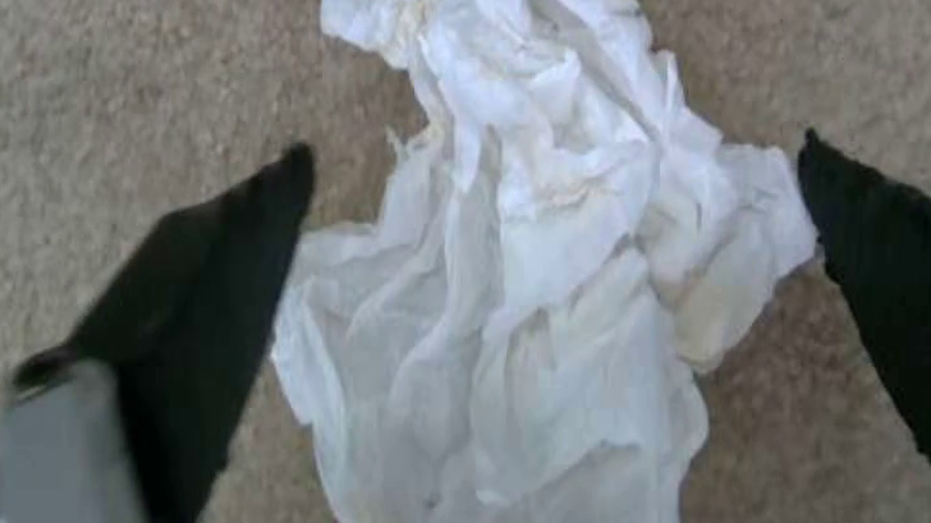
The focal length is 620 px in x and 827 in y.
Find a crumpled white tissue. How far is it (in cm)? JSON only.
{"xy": [546, 276], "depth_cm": 11.9}
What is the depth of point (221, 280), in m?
0.087
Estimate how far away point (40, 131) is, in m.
0.180
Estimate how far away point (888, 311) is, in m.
0.097
